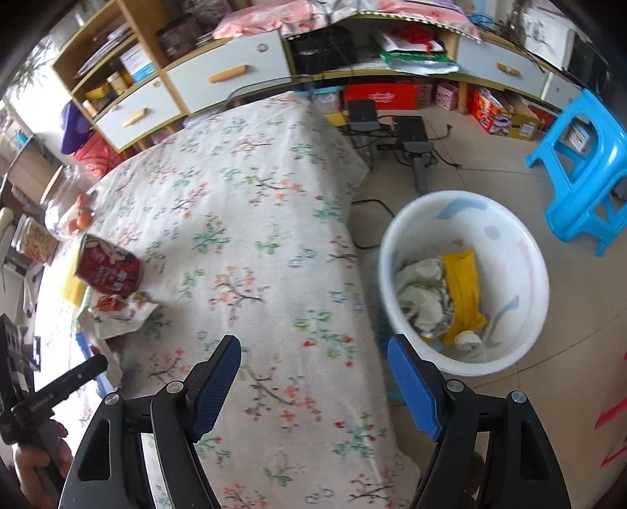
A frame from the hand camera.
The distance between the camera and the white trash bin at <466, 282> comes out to 26.7cm.
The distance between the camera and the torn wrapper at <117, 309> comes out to 21.0cm.
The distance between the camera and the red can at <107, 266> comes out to 18.7cm.
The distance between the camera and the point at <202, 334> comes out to 19.6cm.
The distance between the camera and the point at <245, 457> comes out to 14.9cm.
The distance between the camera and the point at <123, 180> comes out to 32.3cm.
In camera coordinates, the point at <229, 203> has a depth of 24.5cm.
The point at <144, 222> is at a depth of 26.7cm.
